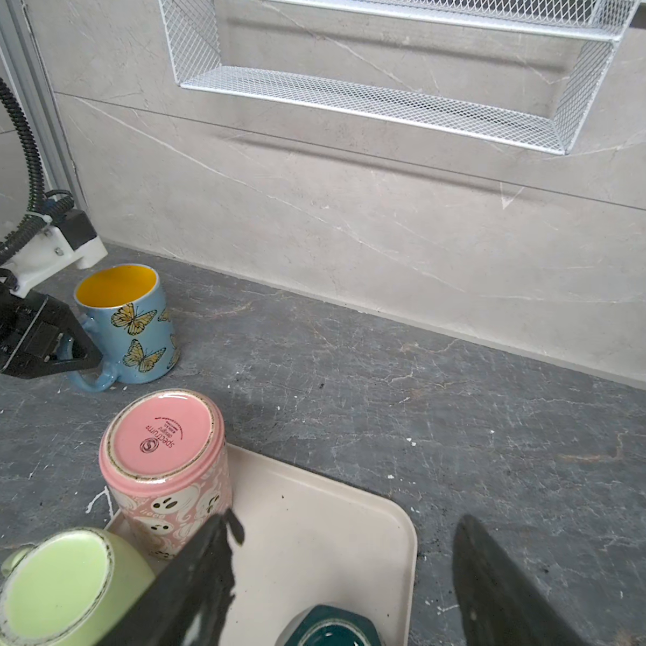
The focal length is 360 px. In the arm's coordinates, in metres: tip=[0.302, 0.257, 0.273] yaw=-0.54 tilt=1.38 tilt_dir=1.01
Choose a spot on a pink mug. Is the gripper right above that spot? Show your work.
Pink mug: pixel (163, 445)
Spot straight below the gripper: below the picture
Error right in the picture ~ -0.116 m
Error up in the picture ~ 0.120 m
Picture right, in the arm's axes = (cos(yaw), sin(yaw)) = (cos(-0.54), sin(-0.54)) = (0.858, -0.514)
Picture up, in the arm's axes = (-sin(yaw), cos(yaw)) = (0.514, 0.858)
Move = error right * picture right + error up * picture up = -0.116 * (0.858, -0.514) + 0.120 * (0.514, 0.858) = (-0.038, 0.163) m
New position = tip + move = (0.302, 0.257) + (-0.038, 0.163) = (0.264, 0.420) m
Distance to move = sqrt((-0.038)**2 + 0.163**2) = 0.167 m
Lined up (within 0.02 m)? 0.167 >= 0.02, so no
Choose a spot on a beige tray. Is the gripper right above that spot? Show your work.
Beige tray: pixel (328, 548)
Spot straight below the gripper: below the picture
Error right in the picture ~ 0.016 m
Error up in the picture ~ 0.104 m
Picture right, in the arm's axes = (cos(yaw), sin(yaw)) = (cos(-0.54), sin(-0.54)) = (0.858, -0.514)
Picture up, in the arm's axes = (-sin(yaw), cos(yaw)) = (0.514, 0.858)
Move = error right * picture right + error up * picture up = 0.016 * (0.858, -0.514) + 0.104 * (0.514, 0.858) = (0.067, 0.081) m
New position = tip + move = (0.302, 0.257) + (0.067, 0.081) = (0.369, 0.338) m
Distance to move = sqrt(0.067**2 + 0.081**2) = 0.105 m
Lined up (within 0.02 m)? 0.105 >= 0.02, so no
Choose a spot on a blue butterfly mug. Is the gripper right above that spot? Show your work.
Blue butterfly mug: pixel (138, 339)
Spot straight below the gripper: below the picture
Error right in the picture ~ -0.209 m
Error up in the picture ~ 0.272 m
Picture right, in the arm's axes = (cos(yaw), sin(yaw)) = (cos(-0.54), sin(-0.54)) = (0.858, -0.514)
Picture up, in the arm's axes = (-sin(yaw), cos(yaw)) = (0.514, 0.858)
Move = error right * picture right + error up * picture up = -0.209 * (0.858, -0.514) + 0.272 * (0.514, 0.858) = (-0.040, 0.341) m
New position = tip + move = (0.302, 0.257) + (-0.040, 0.341) = (0.262, 0.598) m
Distance to move = sqrt((-0.040)**2 + 0.341**2) = 0.343 m
Lined up (within 0.02 m)? 0.343 >= 0.02, so no
